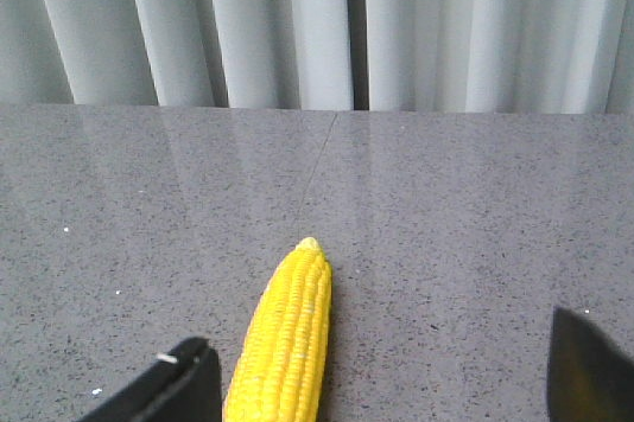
How far above or below the gripper's pointing line is the corn @ x=273, y=397 in the wrist camera image (cm)?
Down by 11.5 centimetres.
Approach-axis distance from fingertips to the corn @ x=273, y=397, please. Use cm.
14.1 centimetres.
what's the side-to-side gap from the fingers to the corn @ x=273, y=397
Use cm.
Left by 5.5 centimetres.
